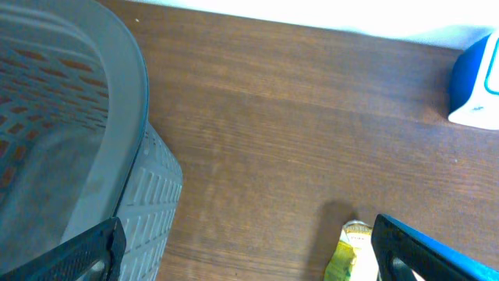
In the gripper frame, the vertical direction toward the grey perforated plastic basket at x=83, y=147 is down.
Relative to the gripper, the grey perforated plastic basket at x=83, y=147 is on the left.
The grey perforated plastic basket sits 38 centimetres from the camera.
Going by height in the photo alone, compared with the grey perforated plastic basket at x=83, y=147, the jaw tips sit lower.
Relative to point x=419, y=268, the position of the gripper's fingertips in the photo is higher.
